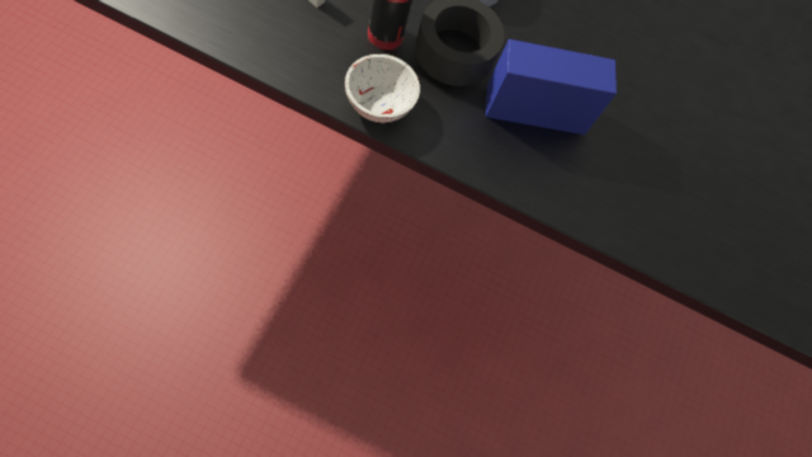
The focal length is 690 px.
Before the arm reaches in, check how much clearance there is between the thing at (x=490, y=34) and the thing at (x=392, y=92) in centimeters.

3.9

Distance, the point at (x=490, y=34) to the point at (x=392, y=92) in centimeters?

15.1

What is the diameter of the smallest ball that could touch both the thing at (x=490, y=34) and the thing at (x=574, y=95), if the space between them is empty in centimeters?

1.1

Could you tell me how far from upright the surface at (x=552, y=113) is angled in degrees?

0

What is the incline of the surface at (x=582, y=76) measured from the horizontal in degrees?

0

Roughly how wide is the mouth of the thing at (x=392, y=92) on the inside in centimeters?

8.5

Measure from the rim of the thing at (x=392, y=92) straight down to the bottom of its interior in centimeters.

3.7

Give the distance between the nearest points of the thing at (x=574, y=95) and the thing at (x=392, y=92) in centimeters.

9.6

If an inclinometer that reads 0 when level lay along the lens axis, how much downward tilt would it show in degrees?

65

